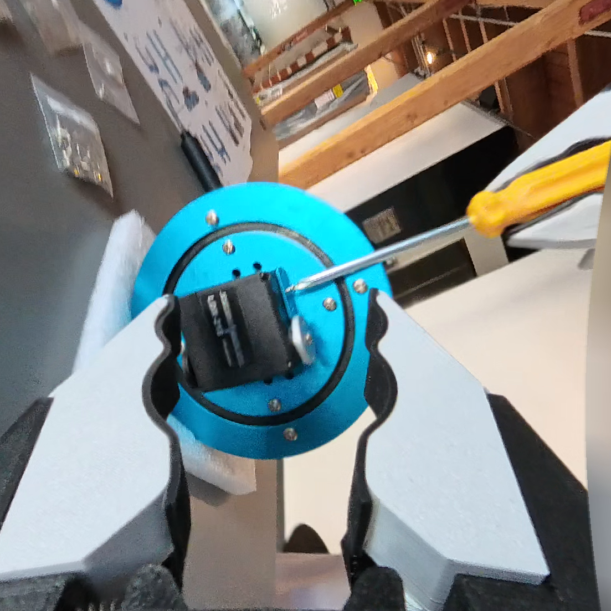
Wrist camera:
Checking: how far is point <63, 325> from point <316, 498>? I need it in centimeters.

I get 273.9 cm.

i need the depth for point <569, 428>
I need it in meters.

Estimated at 2.278 m.

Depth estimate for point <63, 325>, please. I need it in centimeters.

It's roughly 17.5 cm from the lens.

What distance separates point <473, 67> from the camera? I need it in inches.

Point <473, 67> sits about 104.8 in away.

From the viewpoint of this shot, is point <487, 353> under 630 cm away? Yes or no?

yes

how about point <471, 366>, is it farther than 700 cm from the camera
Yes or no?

no

